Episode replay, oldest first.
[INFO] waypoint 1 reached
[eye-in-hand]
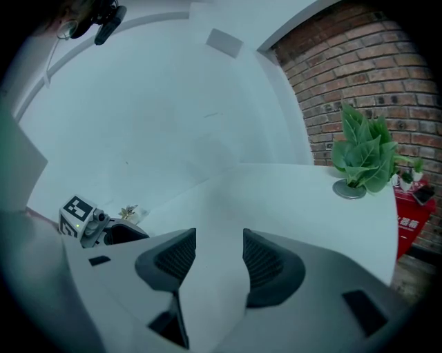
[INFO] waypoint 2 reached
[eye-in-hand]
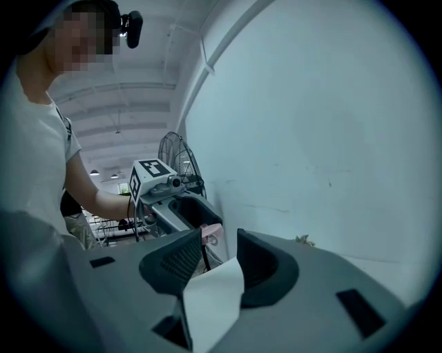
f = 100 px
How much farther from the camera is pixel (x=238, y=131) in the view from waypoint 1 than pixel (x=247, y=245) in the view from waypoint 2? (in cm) 49.0 cm
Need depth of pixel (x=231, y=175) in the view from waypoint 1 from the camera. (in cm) about 45.1 cm
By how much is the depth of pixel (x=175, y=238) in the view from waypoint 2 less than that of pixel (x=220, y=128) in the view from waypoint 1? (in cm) 45.4 cm
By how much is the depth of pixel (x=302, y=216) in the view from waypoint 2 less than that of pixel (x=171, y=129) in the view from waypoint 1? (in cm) 11.1 cm
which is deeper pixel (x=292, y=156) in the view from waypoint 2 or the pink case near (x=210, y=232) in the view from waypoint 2 pixel (x=292, y=156) in the view from waypoint 2
